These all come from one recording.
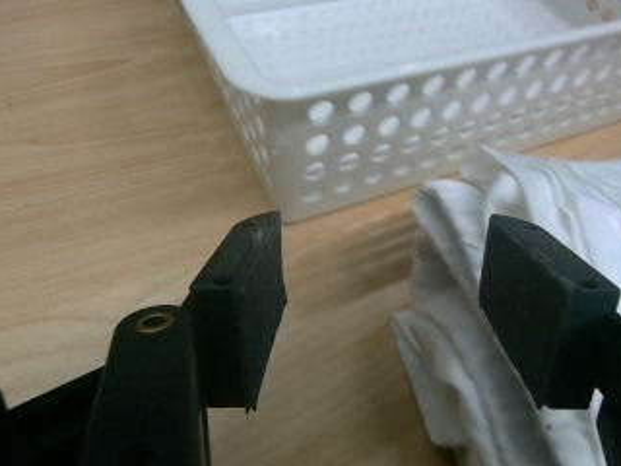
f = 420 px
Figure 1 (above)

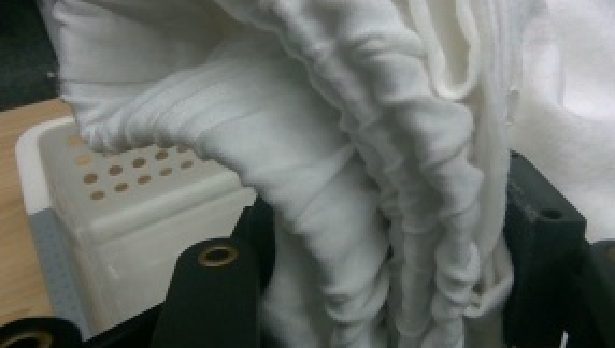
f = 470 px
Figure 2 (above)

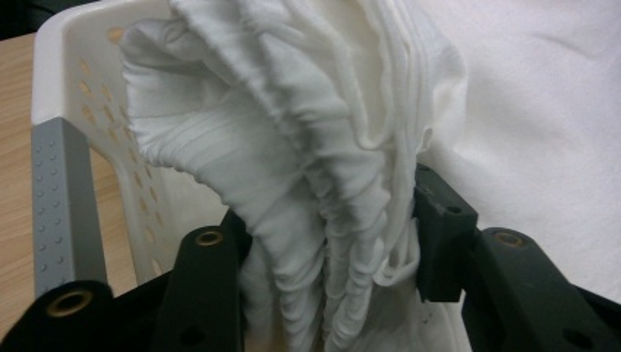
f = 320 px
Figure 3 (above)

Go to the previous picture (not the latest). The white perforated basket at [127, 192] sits 32.7 cm from the camera.
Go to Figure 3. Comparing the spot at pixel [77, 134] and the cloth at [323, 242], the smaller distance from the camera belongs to the cloth at [323, 242].
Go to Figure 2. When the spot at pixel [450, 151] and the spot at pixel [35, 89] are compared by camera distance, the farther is the spot at pixel [35, 89].
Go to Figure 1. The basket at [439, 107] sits 16.2 cm from the camera.
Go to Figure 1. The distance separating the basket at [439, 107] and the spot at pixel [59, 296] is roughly 16.9 cm.
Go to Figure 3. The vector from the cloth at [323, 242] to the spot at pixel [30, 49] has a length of 30.4 cm.
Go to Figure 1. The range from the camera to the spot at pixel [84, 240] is 19.0 cm.
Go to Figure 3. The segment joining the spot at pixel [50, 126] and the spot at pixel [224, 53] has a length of 7.7 cm.
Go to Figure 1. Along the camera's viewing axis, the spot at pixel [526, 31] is 29.6 cm out.
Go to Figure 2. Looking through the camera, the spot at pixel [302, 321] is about 8.4 cm away.
